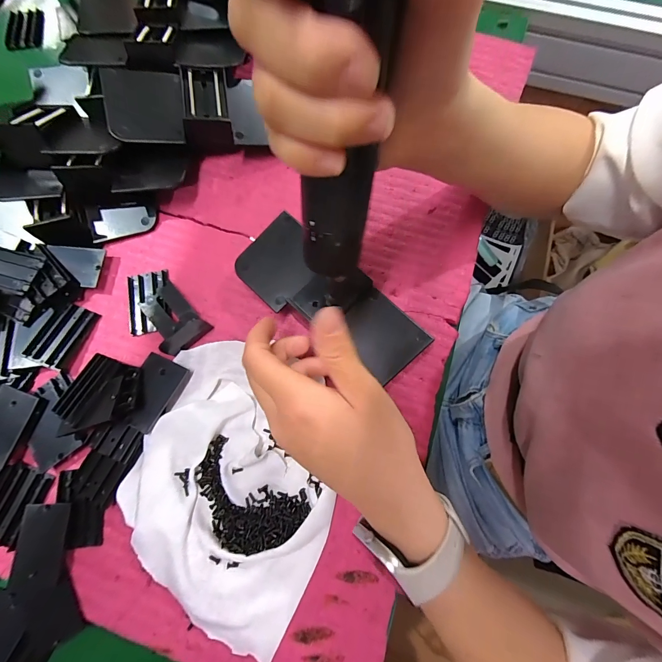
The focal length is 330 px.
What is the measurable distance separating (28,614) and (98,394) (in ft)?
0.518

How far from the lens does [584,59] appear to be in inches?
15.72

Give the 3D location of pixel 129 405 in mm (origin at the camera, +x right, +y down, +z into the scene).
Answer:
(-146, 54, 242)

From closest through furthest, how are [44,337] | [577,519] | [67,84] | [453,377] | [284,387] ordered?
[284,387]
[577,519]
[44,337]
[67,84]
[453,377]

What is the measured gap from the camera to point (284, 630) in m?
0.233

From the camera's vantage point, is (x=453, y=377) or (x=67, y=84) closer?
(x=67, y=84)

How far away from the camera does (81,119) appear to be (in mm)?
309

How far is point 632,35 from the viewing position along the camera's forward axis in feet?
1.191

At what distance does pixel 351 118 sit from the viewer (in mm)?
114

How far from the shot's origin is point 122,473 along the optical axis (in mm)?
244

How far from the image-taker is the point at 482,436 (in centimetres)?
39.2

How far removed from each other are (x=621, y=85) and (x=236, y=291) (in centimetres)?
52.3

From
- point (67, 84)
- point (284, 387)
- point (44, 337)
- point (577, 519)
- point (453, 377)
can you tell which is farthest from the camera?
point (453, 377)

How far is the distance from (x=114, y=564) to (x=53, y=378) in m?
0.153

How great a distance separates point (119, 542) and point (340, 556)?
6.46 inches

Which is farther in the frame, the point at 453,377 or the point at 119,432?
the point at 453,377

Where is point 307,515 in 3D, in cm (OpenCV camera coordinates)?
(-1.7, 13.5, 24.5)

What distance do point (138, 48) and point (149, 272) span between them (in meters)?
0.193

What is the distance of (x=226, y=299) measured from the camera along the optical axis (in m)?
0.292

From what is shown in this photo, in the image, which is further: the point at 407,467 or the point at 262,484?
the point at 262,484

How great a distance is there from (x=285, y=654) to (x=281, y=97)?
1.064 feet

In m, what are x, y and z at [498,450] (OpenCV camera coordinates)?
(0.181, 0.129, 0.362)

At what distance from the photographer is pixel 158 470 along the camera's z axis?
251 millimetres
